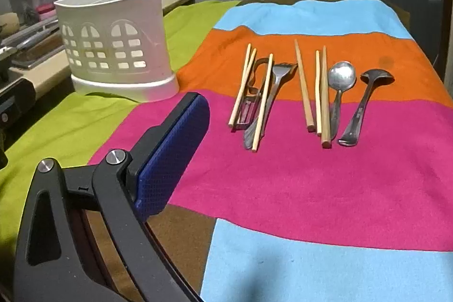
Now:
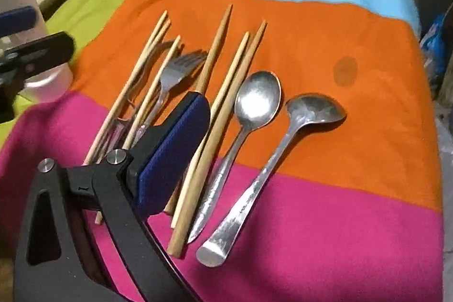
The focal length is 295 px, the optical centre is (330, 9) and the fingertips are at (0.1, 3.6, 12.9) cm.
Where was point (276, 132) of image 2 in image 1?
[359, 88]
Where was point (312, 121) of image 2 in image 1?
[380, 77]
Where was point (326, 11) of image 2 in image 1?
[362, 37]
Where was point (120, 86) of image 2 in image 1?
[236, 81]
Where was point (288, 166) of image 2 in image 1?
[375, 97]
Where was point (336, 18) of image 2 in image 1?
[370, 40]
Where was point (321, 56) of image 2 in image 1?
[368, 57]
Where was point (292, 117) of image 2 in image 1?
[369, 76]
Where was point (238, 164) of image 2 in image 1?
[343, 103]
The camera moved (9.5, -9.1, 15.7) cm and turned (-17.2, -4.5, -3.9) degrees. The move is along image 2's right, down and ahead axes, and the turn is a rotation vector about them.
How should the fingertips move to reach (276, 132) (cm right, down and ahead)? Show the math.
In image 1: (359, 88)
Lens distortion: significant, but it mostly cancels in the depth
With the camera's turn undone = (359, 88) rotated by (17.2, 4.5, 3.9) degrees = (379, 0)
Shift in y = 0 − 132 = -132 px
Pixels from centre = 0 − 9 = -9 px
Depth = (focal length × move down − pixels from centre × move ahead) ÷ shift = (295 × (-9.1) − (-9) × 15.7) ÷ (-132) = (-2684.5 − (-141.3)) ÷ (-132) = -2543.2 ÷ (-132) = 19.3 cm
Right of the camera ≈ -3.8 cm
Down from the camera ≈ 8.7 cm
Offset = (right, down, depth) − fingertips = (-3.8, 8.7, 19.3) − (0.1, 3.6, 12.9) = (-3.9, 5.1, 6.4) cm
If I closed now, would that point be between the fingertips? no
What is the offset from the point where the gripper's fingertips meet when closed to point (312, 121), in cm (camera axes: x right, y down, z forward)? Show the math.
In image 1: (380, 77)
Lens distortion: small
With the camera's turn undone = (380, 77) rotated by (17.2, 4.5, 3.9) degrees = (401, -8)
Shift in y = -8 − 121 = -129 px
Pixels from centre = -8 − 9 = -17 px
Depth = (focal length × move down − pixels from centre × move ahead) ÷ shift = (295 × (-9.1) − (-17) × 15.7) ÷ (-129) = (-2684.5 − (-266.9)) ÷ (-129) = -2417.6 ÷ (-129) = 18.7 cm
Right of the camera ≈ -1.2 cm
Down from the camera ≈ 7.5 cm
Offset = (right, down, depth) − fingertips = (-1.2, 7.5, 18.7) − (0.1, 3.6, 12.9) = (-1.3, 3.9, 5.8) cm
If I closed now, would that point be between the fingertips? no
